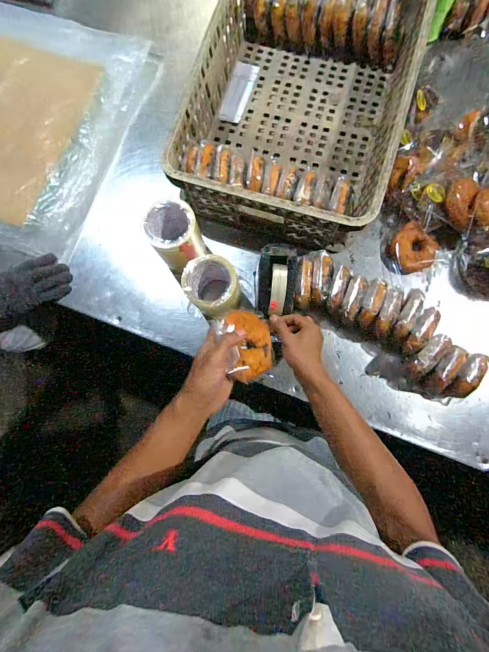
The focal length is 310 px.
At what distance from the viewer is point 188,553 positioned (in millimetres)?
228

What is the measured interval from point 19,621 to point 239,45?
1023 millimetres

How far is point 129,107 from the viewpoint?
28.88 inches

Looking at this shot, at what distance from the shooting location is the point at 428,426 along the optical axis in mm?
606

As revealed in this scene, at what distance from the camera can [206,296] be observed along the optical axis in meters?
0.679

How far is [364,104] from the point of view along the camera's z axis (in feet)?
2.338

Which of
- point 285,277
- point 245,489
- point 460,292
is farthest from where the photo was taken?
point 460,292

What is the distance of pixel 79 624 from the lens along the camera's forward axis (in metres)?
0.181

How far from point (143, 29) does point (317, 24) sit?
0.458m

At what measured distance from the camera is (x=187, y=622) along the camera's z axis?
0.182m

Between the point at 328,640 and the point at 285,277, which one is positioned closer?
the point at 328,640

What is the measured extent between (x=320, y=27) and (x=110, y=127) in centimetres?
53.7

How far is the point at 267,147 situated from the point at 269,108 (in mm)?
104

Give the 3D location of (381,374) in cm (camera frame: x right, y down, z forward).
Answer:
(28.2, 9.9, 62.5)

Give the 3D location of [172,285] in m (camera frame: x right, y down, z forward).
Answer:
(-0.164, -0.093, 0.691)

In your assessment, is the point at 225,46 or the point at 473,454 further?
the point at 225,46

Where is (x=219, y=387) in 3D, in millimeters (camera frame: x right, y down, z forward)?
(-33, 82, 411)

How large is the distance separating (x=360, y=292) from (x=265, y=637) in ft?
1.653

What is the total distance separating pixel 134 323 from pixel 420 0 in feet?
3.041

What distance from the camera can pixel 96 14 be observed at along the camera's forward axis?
0.812m

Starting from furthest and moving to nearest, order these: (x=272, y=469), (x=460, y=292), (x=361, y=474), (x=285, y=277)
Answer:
1. (x=460, y=292)
2. (x=285, y=277)
3. (x=361, y=474)
4. (x=272, y=469)

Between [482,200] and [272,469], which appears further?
[482,200]

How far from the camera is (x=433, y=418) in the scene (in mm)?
607
